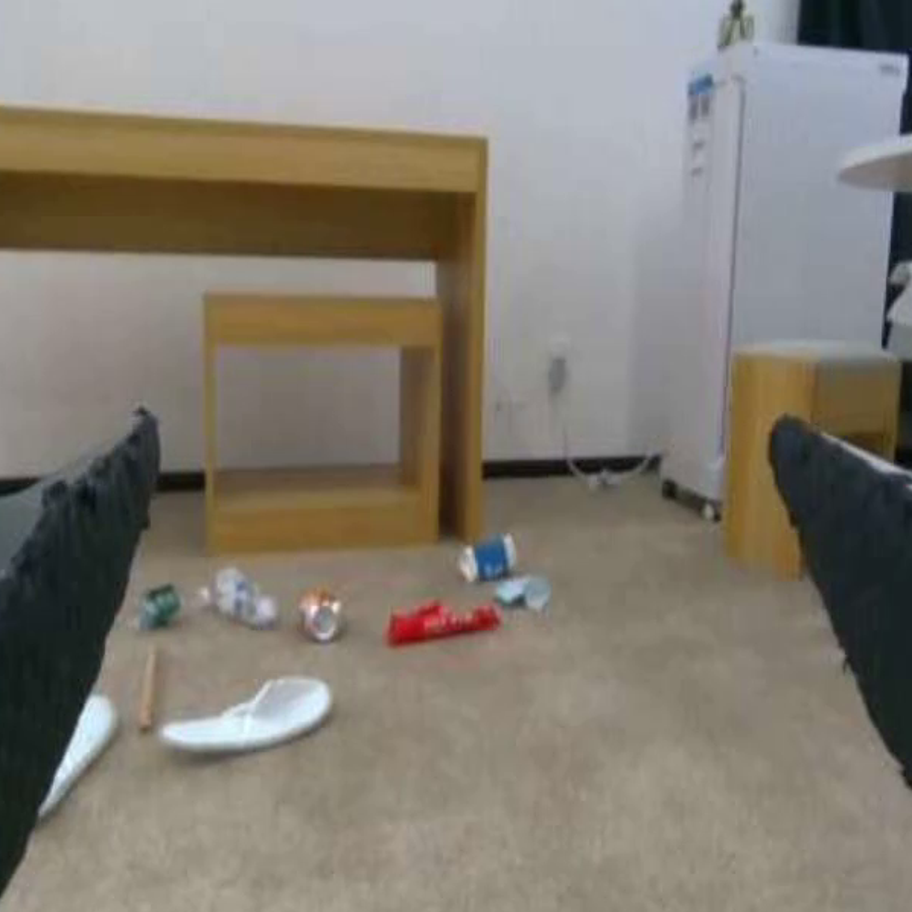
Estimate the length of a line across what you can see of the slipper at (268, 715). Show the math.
Actual size ~ 22.2 cm
Opposite edges: (186, 750), (328, 690)
Size in pixels = sqrt((328 - 186)**2 + (750 - 690)**2) = 154 px
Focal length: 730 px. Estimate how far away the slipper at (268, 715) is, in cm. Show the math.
Depth = focal length * actual size / size in pixels = 730 * 22.2 / 154 = 105.2 cm
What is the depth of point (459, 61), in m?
2.36
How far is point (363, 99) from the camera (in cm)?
230.4
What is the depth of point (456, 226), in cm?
189.3
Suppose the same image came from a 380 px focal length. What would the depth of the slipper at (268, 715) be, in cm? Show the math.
Depth = focal length * actual size / size in pixels = 380 * 22.2 / 154 = 54.8 cm
